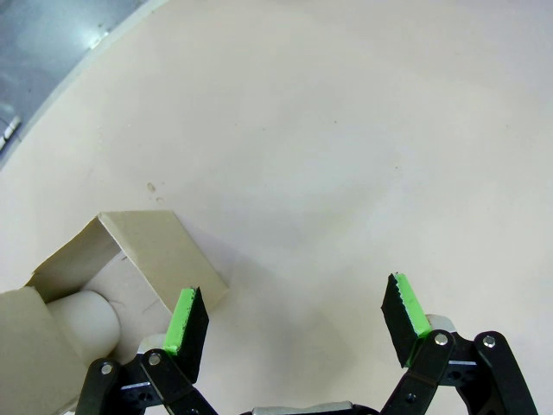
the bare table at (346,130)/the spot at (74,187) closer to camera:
The bare table at (346,130)
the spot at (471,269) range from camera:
216 millimeters
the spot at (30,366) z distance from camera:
129 millimeters
